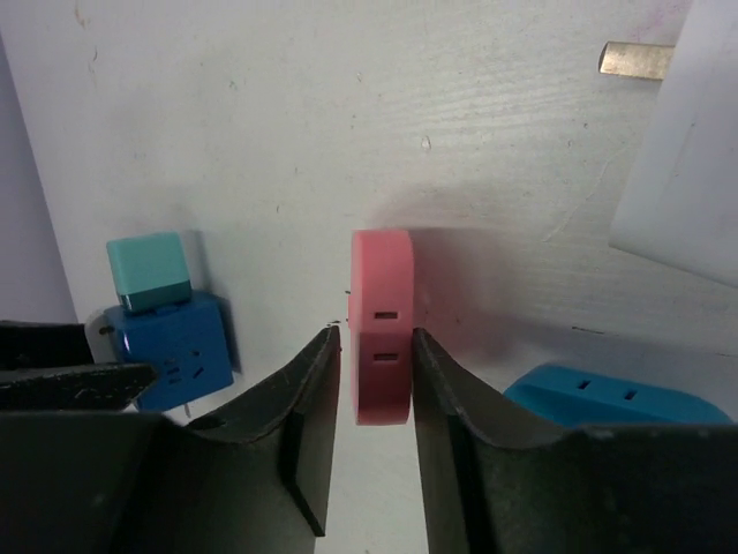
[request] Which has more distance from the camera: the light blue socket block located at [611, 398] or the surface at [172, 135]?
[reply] surface at [172, 135]
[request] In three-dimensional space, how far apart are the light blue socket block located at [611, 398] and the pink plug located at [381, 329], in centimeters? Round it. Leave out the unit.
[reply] 7
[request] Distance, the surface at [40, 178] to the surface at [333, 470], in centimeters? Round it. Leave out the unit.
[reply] 60
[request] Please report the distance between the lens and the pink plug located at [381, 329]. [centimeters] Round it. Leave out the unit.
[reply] 14
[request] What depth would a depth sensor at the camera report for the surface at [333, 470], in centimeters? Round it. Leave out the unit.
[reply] 26
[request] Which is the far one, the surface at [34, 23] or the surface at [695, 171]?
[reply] surface at [34, 23]
